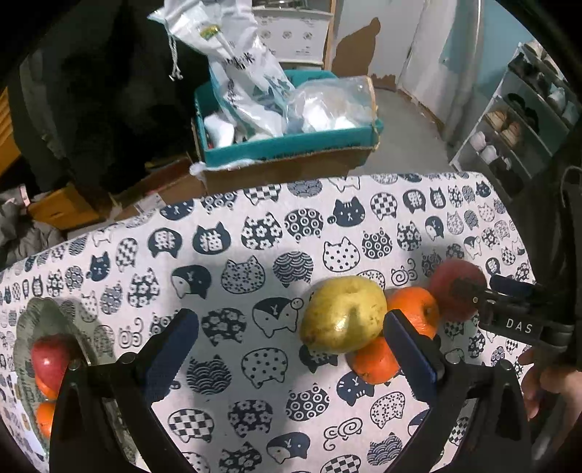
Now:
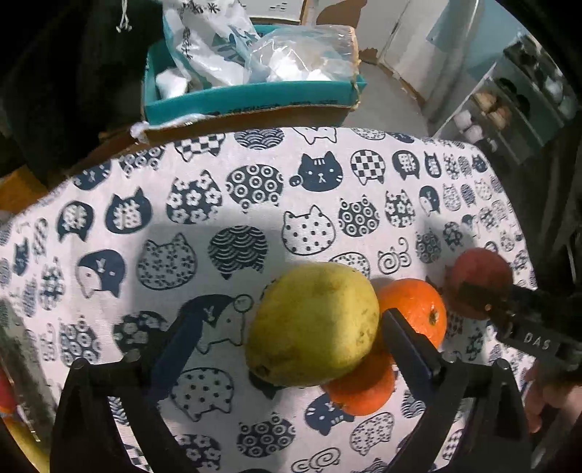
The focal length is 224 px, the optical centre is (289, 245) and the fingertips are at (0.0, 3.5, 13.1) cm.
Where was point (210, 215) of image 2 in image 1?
[274, 244]
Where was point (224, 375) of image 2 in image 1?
[282, 353]
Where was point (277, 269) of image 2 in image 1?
[320, 281]
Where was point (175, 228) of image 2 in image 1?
[249, 252]
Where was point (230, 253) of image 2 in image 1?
[288, 270]
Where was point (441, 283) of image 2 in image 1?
[438, 290]
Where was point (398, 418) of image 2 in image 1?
[408, 399]
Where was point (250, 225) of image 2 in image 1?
[301, 251]
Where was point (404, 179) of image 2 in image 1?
[412, 213]
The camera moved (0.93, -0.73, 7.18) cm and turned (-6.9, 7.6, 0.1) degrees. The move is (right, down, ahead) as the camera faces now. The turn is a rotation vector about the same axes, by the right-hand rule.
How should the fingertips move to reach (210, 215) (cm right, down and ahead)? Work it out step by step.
Same point in image 1: (274, 244)
Lens distortion: too large to triangulate
Estimated depth: about 14.4 cm
Right of the camera: about -5.4 cm
Down from the camera: about -2.0 cm
Offset = (right, down, depth) - fingertips = (-5.4, -2.0, 14.4) - (0.0, 3.5, 13.1) = (-5.4, -5.5, 1.3) cm
If I closed now, would that point be between the fingertips? no
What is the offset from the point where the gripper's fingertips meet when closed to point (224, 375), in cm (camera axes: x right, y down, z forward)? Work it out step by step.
Same point in image 1: (282, 353)
Lens distortion: too large to triangulate
Estimated depth: about 11.8 cm
Right of the camera: about -4.0 cm
Down from the camera: about 8.1 cm
Offset = (right, down, depth) - fingertips = (-4.0, 8.1, 11.8) - (0.0, 3.5, 13.1) = (-4.0, 4.6, -1.3) cm
If I closed now, would that point be between the fingertips? no
